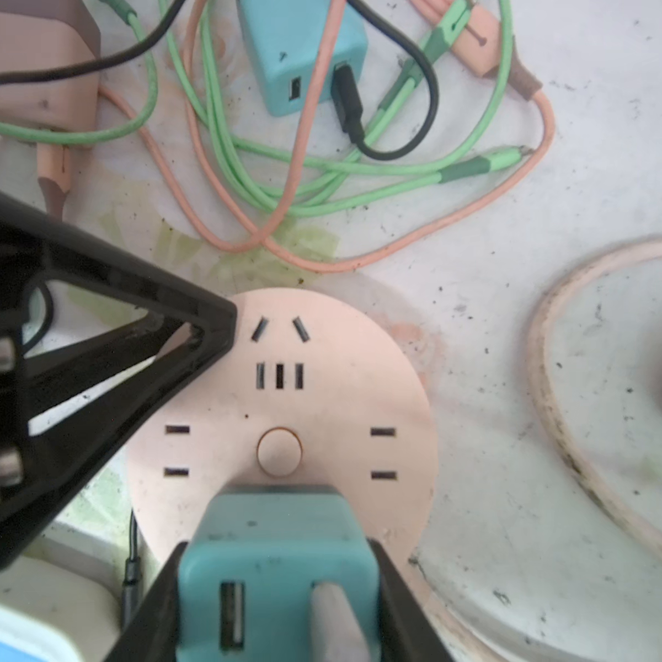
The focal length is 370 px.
Say how far the tool tip is from the teal charger plug located at (279, 26). -> 16.4 centimeters
